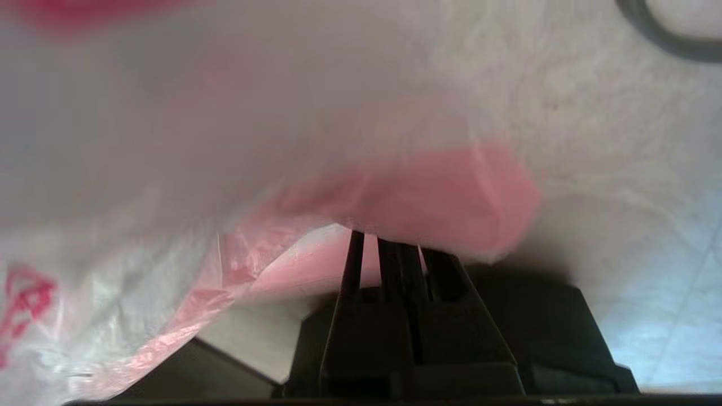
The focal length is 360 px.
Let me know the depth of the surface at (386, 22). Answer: ~11.3 inches
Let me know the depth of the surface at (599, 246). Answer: ~20.8 inches
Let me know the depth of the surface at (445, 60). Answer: ~12.5 inches
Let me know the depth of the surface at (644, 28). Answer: ~11.8 inches
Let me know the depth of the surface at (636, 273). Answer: ~22.5 inches
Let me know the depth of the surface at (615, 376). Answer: ~16.1 inches
